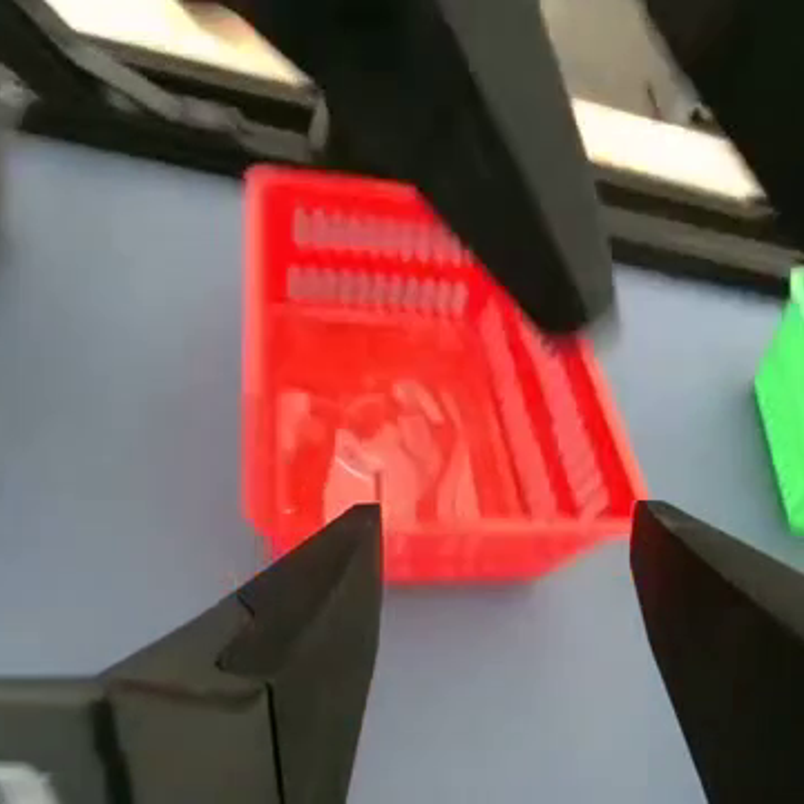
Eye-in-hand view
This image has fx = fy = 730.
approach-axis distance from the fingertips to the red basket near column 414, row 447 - 14.9 cm
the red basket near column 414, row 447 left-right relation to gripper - left
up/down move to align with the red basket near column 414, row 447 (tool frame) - down: 5.2 cm
